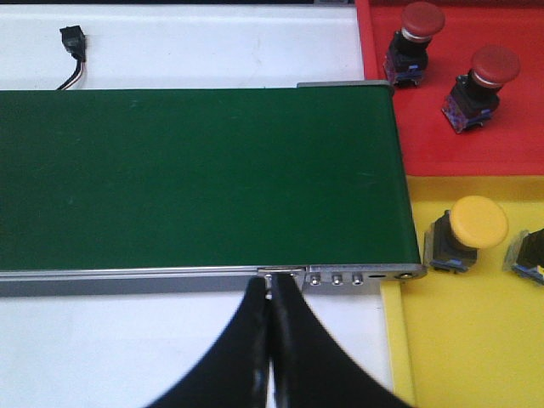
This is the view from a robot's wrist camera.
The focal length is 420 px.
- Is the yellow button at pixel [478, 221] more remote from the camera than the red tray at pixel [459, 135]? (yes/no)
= no
